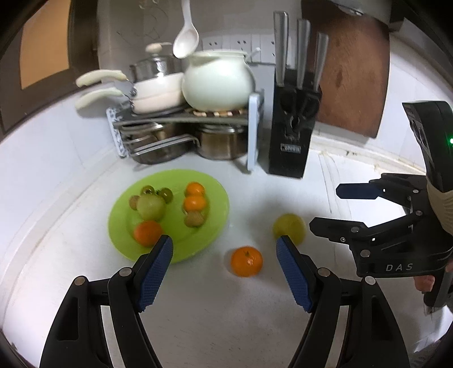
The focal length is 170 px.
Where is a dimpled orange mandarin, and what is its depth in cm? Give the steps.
Pixel: (246, 260)
Opposite edges: (229, 261), (263, 261)
Size in the image = 263 − 229 = 34 px
Physical size ≈ 4.1 cm
Depth = focal length × physical size / size in the image = 170 × 4.1 / 34 = 20.5 cm
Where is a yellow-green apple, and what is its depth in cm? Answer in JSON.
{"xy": [290, 229], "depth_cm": 21.4}
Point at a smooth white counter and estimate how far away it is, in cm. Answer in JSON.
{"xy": [198, 311], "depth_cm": 17.2}
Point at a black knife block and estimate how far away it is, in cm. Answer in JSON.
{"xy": [292, 133], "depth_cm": 31.2}
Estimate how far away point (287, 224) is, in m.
0.218
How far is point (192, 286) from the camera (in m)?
0.200
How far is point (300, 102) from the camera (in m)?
0.249
